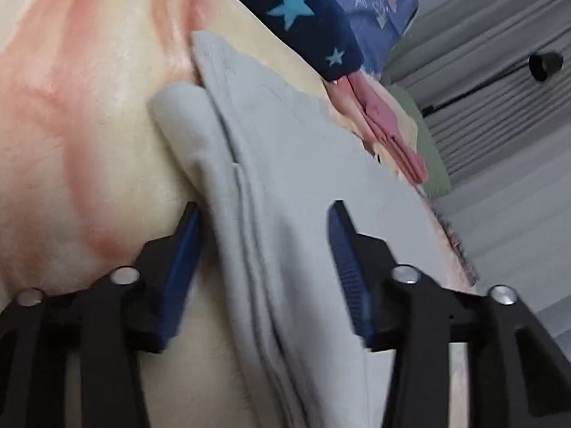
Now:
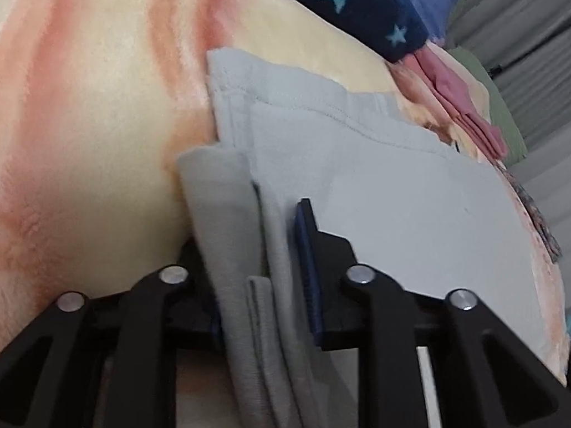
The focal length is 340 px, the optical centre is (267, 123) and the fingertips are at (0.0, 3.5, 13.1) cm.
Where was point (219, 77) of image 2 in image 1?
[202, 46]
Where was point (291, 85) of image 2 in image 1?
[249, 67]
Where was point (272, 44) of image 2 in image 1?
[235, 40]
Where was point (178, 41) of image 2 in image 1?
[170, 20]
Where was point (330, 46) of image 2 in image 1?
[277, 53]
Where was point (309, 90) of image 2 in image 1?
[261, 76]
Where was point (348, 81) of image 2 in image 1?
[289, 80]
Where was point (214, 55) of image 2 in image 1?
[197, 33]
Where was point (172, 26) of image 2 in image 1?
[166, 7]
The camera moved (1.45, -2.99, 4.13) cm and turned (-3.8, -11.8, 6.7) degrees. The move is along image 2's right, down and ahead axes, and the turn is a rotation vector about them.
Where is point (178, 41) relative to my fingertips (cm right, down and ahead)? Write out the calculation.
Same point in image 1: (170, 20)
Lens distortion: too large to triangulate
Estimated depth ~ 13.9 cm
Right of the camera ~ -3.8 cm
Down from the camera ~ -3.5 cm
Offset = (right, down, depth) - fingertips = (-3.8, -3.5, 13.9) - (0.0, 3.5, 13.1) = (-3.8, -7.0, 0.8) cm
Between the fingers? no
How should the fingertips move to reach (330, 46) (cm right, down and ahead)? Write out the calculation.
Same point in image 1: (277, 53)
Lens distortion: small
With the camera's turn undone = (277, 53) rotated by (3.8, 11.8, -6.7) degrees = (339, 22)
Parallax in y = 22 - 46 = -24 px
Pixels from centre = 22 - 123 = -101 px
Depth = (focal length * move down - pixels from centre * move ahead) / parallax = (340 * (-2.99) - (-101) * 4.13) / (-24) = (-1016.6 - (-417.13)) / (-24) = -599.47 / (-24) = 25.0 cm
Right of the camera ~ 4.8 cm
Down from the camera ~ -5.9 cm
Offset = (right, down, depth) - fingertips = (4.8, -5.9, 25.0) - (0.0, 3.5, 13.1) = (4.8, -9.4, 11.9) cm
Between the fingers? no
